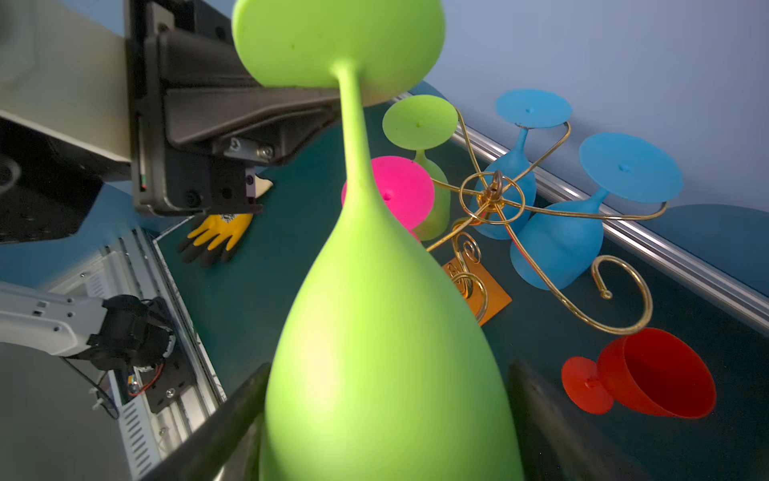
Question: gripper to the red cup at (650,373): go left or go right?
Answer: right

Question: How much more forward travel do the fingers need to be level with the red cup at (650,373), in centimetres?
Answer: 17.2

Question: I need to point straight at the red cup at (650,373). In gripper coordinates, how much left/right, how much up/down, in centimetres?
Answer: 33.9 right and 22.7 down

